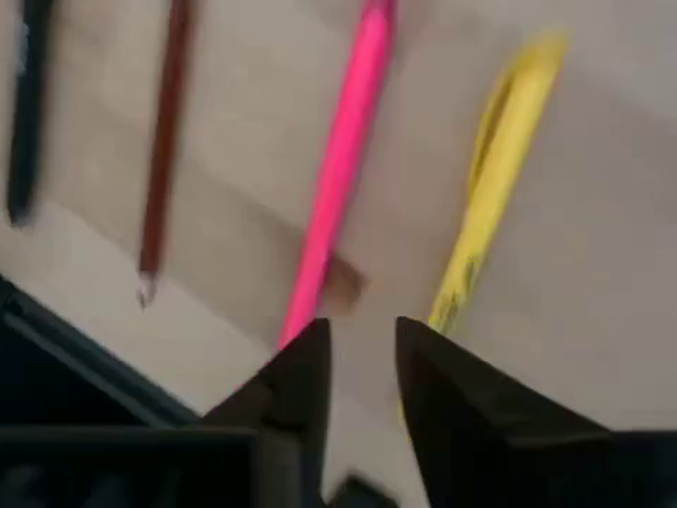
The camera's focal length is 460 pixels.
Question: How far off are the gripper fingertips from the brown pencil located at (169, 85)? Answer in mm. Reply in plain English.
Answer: Straight-line range from the fingertips to the brown pencil located at (169, 85): 107 mm.

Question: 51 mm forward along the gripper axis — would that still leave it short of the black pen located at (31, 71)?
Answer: yes

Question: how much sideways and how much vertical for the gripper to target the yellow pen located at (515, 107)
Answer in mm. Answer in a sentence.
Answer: Aiming the tool tip at the yellow pen located at (515, 107) without moving forward requires 47 mm to the right and 49 mm up.

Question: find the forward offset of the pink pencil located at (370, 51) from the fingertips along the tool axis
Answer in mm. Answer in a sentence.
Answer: The forward offset of the pink pencil located at (370, 51) from the gripper's fingertips along the tool axis is 55 mm.

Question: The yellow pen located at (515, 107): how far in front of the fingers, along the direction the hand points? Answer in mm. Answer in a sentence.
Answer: Along the gripper's pointing direction, the yellow pen located at (515, 107) lies ahead of the fingertips by 47 mm.

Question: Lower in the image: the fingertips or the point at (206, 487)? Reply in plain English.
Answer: The point at (206, 487) is lower in the image.

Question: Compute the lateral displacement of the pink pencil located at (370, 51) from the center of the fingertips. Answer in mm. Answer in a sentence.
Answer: The off-center distance of the pink pencil located at (370, 51) from the gripper centerline is 5 mm to the right.

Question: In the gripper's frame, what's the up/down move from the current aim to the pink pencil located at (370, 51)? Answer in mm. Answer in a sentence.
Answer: In the wrist view, the vertical jog that puts the tool tip in line with the pink pencil located at (370, 51) is 65 mm up.

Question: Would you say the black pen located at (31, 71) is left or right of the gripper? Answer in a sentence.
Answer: The black pen located at (31, 71) lies to the gripper's left.

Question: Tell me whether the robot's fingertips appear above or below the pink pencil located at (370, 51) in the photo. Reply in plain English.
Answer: In the photo, the robot's fingertips are below the pink pencil located at (370, 51).

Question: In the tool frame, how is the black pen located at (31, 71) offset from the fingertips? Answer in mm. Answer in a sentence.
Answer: You'd move 111 mm to the left, 60 mm up and 76 mm forward.

